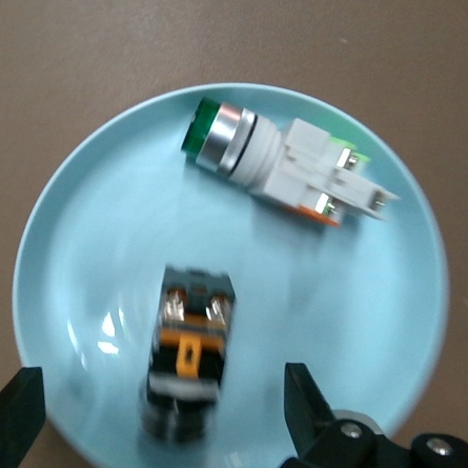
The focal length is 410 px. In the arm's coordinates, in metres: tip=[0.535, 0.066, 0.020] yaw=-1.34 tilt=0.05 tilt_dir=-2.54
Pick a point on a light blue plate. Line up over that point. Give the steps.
Light blue plate: at (347, 300)
Going straight down, the gripper lands at: (167, 374)
Gap right in the image ≈ 0.085 m
Gap up in the image ≈ 0.019 m
Image right, in the arm's axes = (cos(yaw), sin(yaw)) = (cos(-1.34), sin(-1.34)) = (0.229, -0.973)
Image up, in the arm's axes = (-sin(yaw), cos(yaw)) = (0.973, 0.229)
Move = gap right × image right + gap up × image up = 0.085 × (0.229, -0.973) + 0.019 × (0.973, 0.229) = (0.038, -0.078) m
Target = tip + move = (0.535, 0.066) + (0.038, -0.078) = (0.573, -0.012) m
Distance to move = √(0.038² + (-0.078)²) = 0.087 m
Lined up already (within 0.02 m)? 0.087 ≥ 0.02, so no
